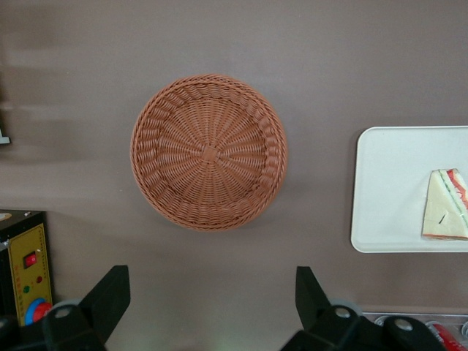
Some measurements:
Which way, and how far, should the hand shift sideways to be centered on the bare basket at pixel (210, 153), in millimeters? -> left by 37mm
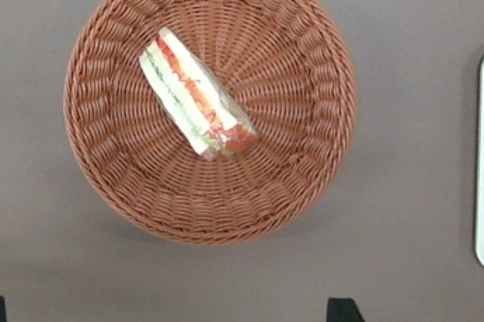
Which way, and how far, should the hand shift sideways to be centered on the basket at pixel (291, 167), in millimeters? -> right by 101mm
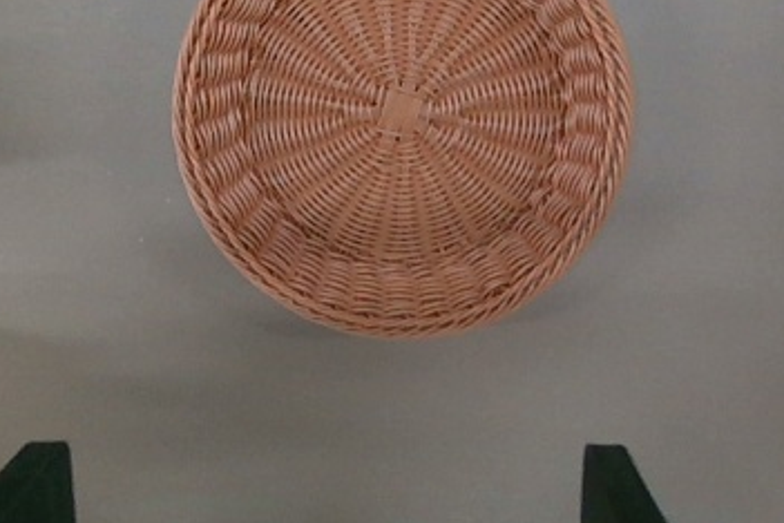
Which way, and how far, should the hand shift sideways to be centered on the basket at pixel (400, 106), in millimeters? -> right by 16mm
